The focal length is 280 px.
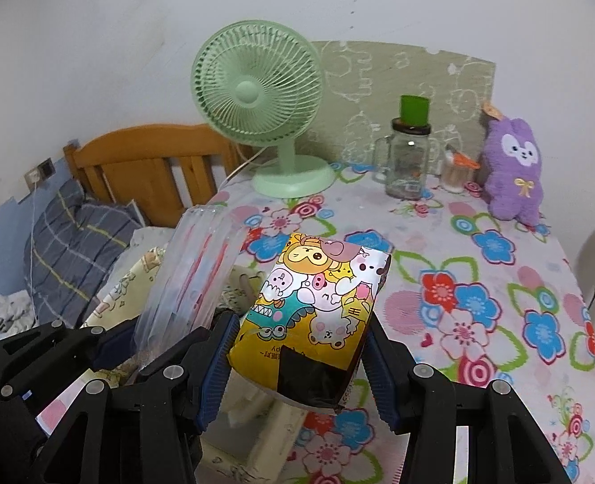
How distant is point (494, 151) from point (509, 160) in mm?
37

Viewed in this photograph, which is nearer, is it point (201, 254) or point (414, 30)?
point (201, 254)

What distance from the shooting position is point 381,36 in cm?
41.9

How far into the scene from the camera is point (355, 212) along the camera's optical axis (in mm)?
461

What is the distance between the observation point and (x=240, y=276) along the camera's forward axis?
0.235m

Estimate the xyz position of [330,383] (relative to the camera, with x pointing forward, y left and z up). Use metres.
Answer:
(0.090, -0.012, -0.051)

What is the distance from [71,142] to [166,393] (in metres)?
1.365

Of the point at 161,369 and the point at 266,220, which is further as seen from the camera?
the point at 266,220

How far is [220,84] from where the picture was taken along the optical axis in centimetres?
36.0

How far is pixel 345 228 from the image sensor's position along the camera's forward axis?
42.8 cm

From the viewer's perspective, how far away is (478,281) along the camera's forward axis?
0.315 meters

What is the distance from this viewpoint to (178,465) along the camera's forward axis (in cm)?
4.1

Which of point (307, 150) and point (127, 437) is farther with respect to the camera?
point (307, 150)

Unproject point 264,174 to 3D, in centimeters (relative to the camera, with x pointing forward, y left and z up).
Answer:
(55.8, 6.9, 13.9)

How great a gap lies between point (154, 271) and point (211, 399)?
227 mm

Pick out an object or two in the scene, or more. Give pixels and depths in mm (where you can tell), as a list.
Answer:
- clear pack [197, 273]
- floral-cloth table [479, 291]: 303 mm
- purple plush bunny [514, 165]: 379 mm
- small toothpick jar [454, 172]: 470 mm
- yellow cartoon-print soft pack [322, 295]: 110 mm

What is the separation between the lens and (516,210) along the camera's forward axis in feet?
1.281

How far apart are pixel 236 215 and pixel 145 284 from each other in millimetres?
249
